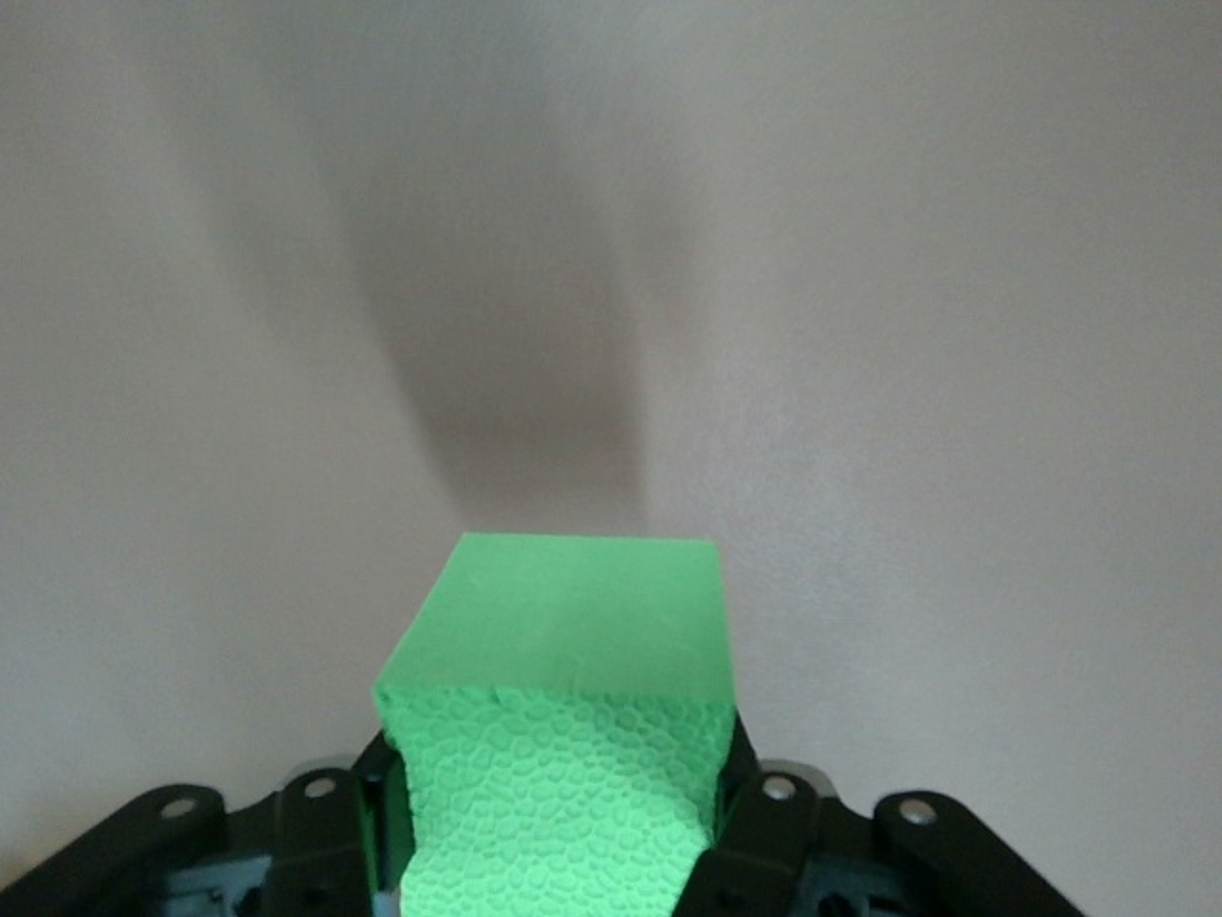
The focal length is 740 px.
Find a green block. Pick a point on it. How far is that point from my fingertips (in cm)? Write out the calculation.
Where the fingertips would meet: pixel (570, 746), depth ≈ 16.4 cm
Green block: pixel (554, 696), depth ≈ 11.6 cm
Forward = object depth − fingertip depth = 11.6 − 16.4 = -4.8 cm
Right of the fingertips ≈ 0.1 cm
Down from the fingertips ≈ -2.6 cm
Distance = √(forward² + right² + down²) = √((-4.8)² + 0.1² + (-2.6)²) = 5.5 cm
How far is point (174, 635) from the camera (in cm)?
27.6
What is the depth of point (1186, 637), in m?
0.264
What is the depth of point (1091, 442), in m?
0.242
